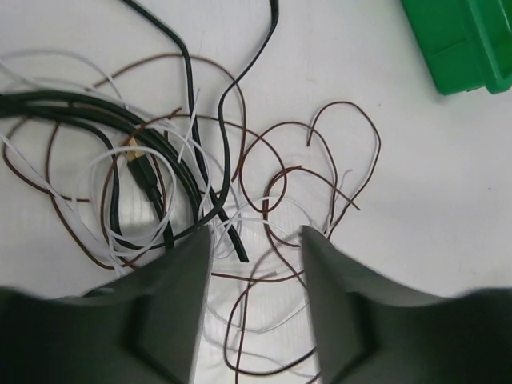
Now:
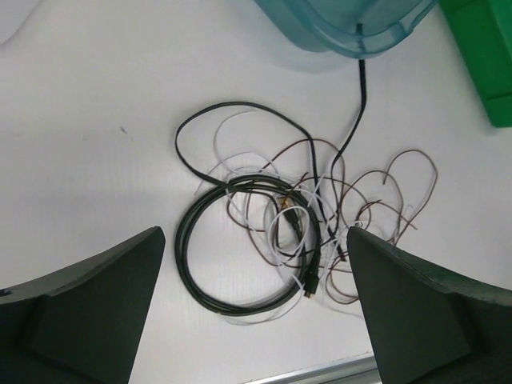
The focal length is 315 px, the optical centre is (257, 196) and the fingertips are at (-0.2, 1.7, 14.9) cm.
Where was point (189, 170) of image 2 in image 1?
out of view
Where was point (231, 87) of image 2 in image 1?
out of view
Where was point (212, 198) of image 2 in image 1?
out of view
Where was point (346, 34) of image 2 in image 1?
out of view
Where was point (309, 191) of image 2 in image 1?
[179, 134]
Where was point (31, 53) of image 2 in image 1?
out of view
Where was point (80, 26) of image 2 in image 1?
out of view
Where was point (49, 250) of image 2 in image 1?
out of view
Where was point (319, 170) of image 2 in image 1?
[202, 106]
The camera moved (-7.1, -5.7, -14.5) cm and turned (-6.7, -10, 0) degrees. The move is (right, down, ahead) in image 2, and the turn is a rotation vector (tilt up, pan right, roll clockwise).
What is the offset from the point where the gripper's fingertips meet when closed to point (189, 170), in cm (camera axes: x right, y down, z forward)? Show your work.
In image 1: out of view, so can't triangulate
Depth by eye ~ 31.1 cm
Right of the camera = (x - centre x) * depth / focal length = (189 - 257) * 31.1 / 315 = -6.7 cm
Down from the camera = (y - centre y) * depth / focal length = (170 - 196) * 31.1 / 315 = -2.6 cm
From the fingertips = (right, down, depth) - fingertips = (-6.7, -2.6, 31.1) - (-0.2, 1.7, 14.9) = (-6.5, -4.3, 16.2) cm
Would the fingertips close on that exact spot? no
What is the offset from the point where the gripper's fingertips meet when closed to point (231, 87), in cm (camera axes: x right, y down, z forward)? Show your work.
In image 1: out of view, so can't triangulate
Depth by eye ~ 32.0 cm
Right of the camera = (x - centre x) * depth / focal length = (231 - 257) * 32.0 / 315 = -2.6 cm
Down from the camera = (y - centre y) * depth / focal length = (87 - 196) * 32.0 / 315 = -11.1 cm
From the fingertips = (right, down, depth) - fingertips = (-2.6, -11.1, 32.0) - (-0.2, 1.7, 14.9) = (-2.4, -12.8, 17.1) cm
Would the fingertips close on that exact spot? no
